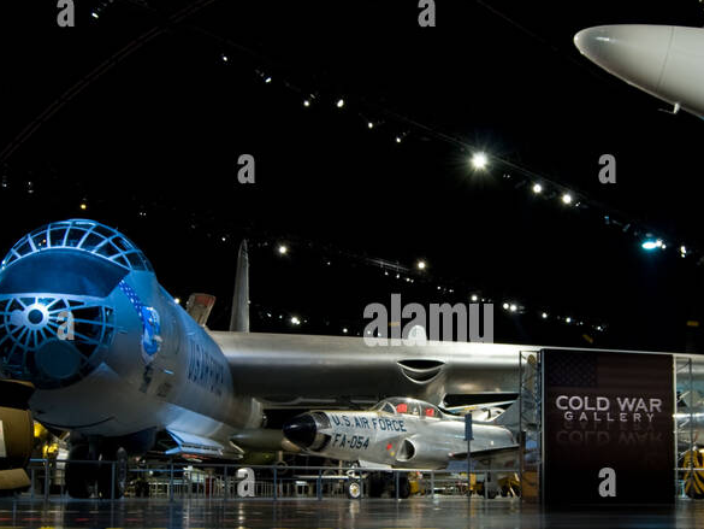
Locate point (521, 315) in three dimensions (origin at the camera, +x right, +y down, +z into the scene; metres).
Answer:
(9.49, 2.85, 51.04)

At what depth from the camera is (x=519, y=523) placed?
12216mm

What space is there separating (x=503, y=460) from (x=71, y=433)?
12305mm

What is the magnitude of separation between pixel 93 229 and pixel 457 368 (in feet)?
37.4

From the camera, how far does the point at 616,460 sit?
18.2 metres

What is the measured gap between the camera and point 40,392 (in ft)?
46.8

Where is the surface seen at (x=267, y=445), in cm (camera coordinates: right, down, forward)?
(-290, 626, 3168)

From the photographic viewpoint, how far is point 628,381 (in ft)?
60.2

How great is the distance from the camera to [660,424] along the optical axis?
18495 millimetres

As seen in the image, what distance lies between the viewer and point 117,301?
14.3 meters

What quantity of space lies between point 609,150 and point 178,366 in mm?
17682

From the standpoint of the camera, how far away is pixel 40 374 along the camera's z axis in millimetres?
13836

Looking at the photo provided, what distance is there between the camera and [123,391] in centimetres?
1460

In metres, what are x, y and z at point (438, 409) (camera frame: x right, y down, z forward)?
(2.70, 4.52, 28.37)

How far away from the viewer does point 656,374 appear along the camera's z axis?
18653 mm

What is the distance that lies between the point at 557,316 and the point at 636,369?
31.3 meters

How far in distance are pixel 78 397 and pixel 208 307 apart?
8.54 meters

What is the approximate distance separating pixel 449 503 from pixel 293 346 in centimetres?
634
